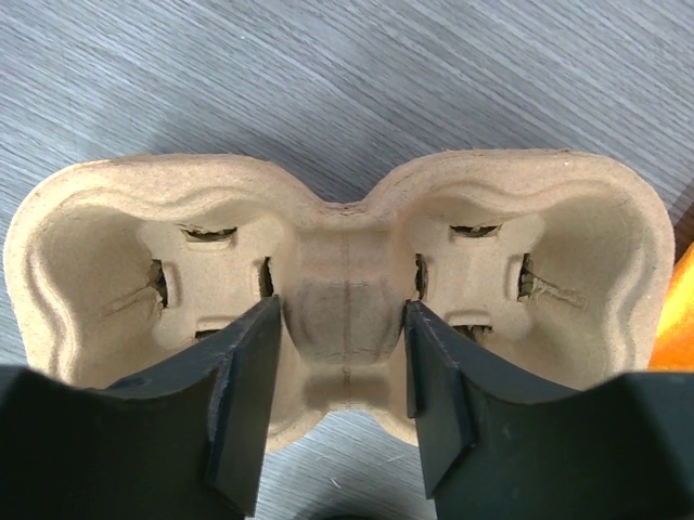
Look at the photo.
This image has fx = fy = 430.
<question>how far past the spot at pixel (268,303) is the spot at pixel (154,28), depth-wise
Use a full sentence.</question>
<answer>The distance from the camera to the spot at pixel (154,28) exceeds that to the spot at pixel (268,303) by 0.039 meters.</answer>
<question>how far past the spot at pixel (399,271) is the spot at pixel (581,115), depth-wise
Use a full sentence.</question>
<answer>The distance from the camera to the spot at pixel (581,115) exceeds that to the spot at pixel (399,271) by 0.049 meters.</answer>
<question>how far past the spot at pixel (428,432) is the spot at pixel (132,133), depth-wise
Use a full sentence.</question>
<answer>The distance from the camera to the spot at pixel (132,133) exceeds that to the spot at pixel (428,432) by 0.084 meters.</answer>
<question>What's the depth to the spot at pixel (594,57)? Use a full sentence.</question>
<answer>Measured from the camera, the spot at pixel (594,57) is 0.183 meters away.</answer>
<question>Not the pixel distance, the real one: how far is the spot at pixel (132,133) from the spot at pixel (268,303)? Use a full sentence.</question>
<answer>The spot at pixel (268,303) lies at a distance from the spot at pixel (132,133) of about 0.111 meters.</answer>
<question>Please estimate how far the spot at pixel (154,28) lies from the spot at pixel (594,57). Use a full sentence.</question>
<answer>The straight-line distance between the spot at pixel (154,28) and the spot at pixel (594,57) is 0.188 meters.</answer>
